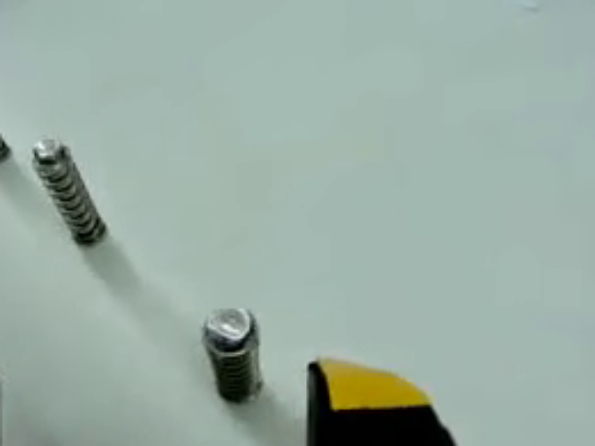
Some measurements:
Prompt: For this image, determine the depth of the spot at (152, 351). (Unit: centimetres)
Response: Roughly 17.7 cm from the viewpoint.

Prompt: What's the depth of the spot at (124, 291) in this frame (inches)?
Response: The camera is 7.5 in from the spot at (124, 291).

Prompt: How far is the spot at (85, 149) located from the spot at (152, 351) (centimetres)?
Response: ~12.4 cm

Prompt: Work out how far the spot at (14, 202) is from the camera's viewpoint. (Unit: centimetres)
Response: About 21.6 cm.

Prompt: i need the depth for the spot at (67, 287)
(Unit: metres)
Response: About 0.190 m from the camera.

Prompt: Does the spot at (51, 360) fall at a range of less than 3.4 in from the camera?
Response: No.

